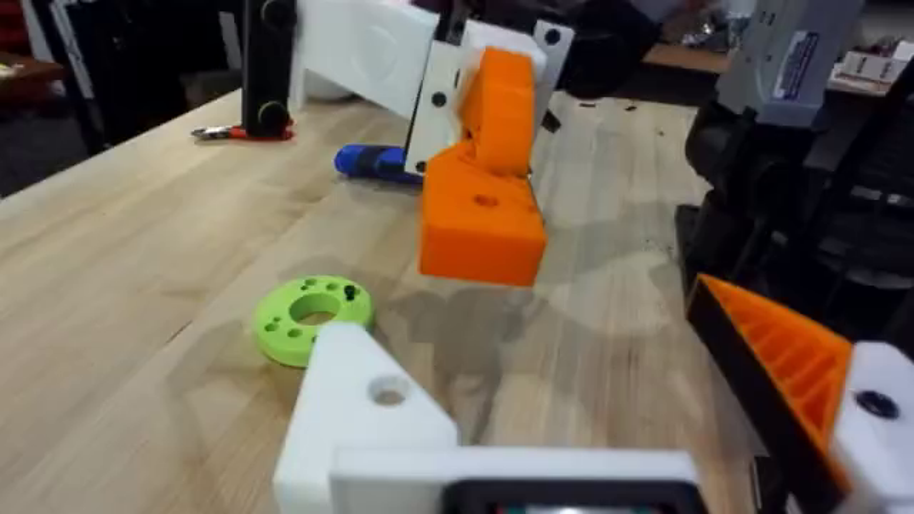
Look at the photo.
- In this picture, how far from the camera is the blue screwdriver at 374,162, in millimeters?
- 599 millimeters
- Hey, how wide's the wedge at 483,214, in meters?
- 0.037 meters
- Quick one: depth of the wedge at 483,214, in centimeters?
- 16.1 centimeters
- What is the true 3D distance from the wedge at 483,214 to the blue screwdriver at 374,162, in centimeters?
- 46.0 centimeters
